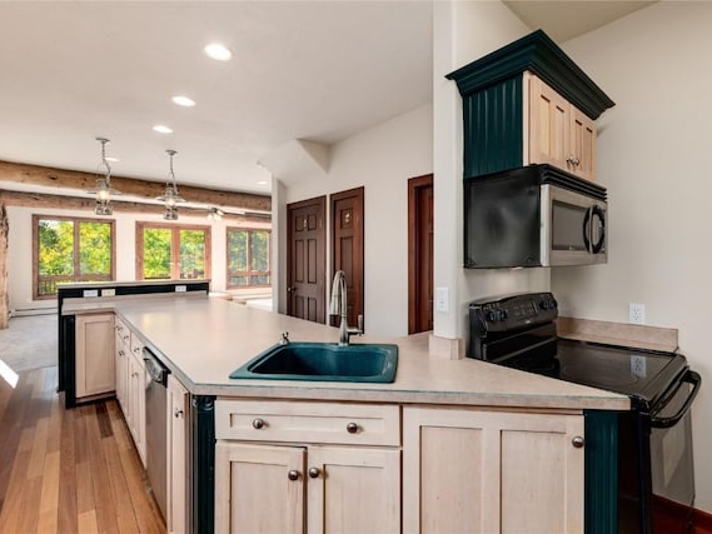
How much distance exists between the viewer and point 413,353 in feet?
5.57

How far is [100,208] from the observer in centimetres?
425

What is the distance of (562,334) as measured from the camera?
2.21 meters

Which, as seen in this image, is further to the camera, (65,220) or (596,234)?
(65,220)

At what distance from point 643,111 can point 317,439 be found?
7.36 feet

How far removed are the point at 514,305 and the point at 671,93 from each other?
1.34 meters

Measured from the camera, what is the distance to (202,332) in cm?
226

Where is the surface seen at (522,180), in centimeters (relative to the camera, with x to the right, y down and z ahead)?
(67, -35, 149)

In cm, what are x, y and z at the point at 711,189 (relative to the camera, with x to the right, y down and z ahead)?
(167, -37, 172)

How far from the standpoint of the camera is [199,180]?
6.13 metres

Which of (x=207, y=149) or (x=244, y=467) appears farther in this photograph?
(x=207, y=149)

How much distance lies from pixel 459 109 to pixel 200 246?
33.0ft

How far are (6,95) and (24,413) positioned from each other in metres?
2.55

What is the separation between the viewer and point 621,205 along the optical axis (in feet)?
6.60

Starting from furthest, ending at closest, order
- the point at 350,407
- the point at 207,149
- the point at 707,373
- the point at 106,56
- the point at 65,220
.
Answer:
the point at 65,220
the point at 207,149
the point at 106,56
the point at 707,373
the point at 350,407

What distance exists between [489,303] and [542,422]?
1.91 feet

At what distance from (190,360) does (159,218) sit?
8.87 meters

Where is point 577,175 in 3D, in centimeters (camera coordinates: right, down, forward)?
(103, -43, 172)

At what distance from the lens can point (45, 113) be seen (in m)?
3.31

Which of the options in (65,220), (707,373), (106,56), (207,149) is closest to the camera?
(707,373)

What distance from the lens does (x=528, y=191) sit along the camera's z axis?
1.48 metres

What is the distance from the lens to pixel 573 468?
115 centimetres

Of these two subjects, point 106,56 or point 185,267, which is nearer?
point 106,56
